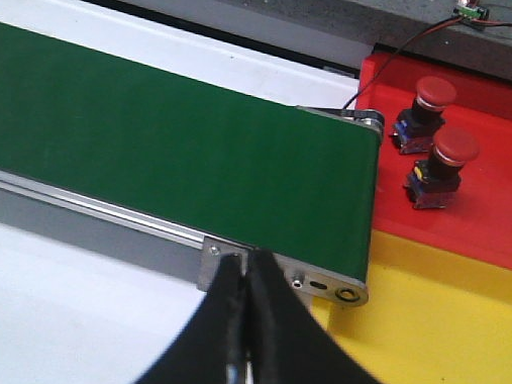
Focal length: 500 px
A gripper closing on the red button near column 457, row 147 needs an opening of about 0.035 m.
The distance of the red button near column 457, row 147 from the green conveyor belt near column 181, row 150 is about 0.227 m.
